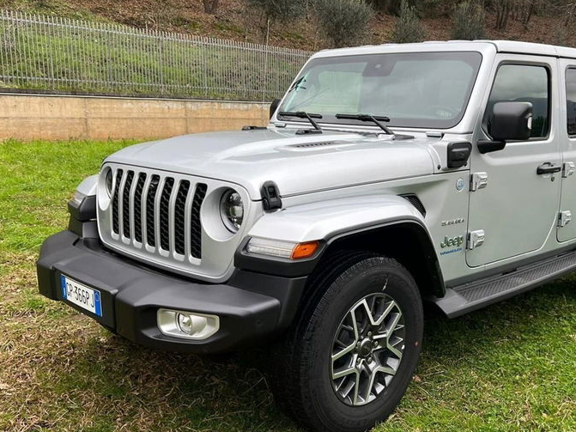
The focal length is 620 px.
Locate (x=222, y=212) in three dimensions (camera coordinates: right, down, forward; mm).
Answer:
(-286, -14, 2779)

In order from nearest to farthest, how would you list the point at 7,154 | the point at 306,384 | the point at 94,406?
the point at 306,384 < the point at 94,406 < the point at 7,154

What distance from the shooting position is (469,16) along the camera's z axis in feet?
108

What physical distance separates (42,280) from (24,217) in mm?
4030

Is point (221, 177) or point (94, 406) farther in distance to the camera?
point (94, 406)

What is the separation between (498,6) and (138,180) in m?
42.3

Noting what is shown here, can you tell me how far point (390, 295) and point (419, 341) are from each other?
362mm

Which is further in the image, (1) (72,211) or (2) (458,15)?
(2) (458,15)

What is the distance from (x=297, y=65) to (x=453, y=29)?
806 inches

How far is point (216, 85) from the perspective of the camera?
14987mm

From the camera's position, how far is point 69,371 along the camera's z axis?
3.66 metres

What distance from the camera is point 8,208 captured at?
291 inches

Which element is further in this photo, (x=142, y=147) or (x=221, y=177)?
(x=142, y=147)

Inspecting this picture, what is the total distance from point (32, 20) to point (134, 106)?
94.9 inches

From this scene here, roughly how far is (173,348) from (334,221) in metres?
0.86

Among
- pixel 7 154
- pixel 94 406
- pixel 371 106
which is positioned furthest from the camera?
pixel 7 154

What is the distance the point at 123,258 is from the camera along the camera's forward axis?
3.24 m

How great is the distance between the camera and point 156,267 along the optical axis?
3.00m

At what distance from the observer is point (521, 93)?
382 cm

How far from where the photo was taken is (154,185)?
3.04 m

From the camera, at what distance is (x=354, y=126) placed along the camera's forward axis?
3.79 metres

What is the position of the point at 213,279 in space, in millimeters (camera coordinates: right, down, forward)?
(-324, 278, 2733)

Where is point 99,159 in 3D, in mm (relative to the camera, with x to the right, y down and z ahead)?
(-3192, -954, 10890)
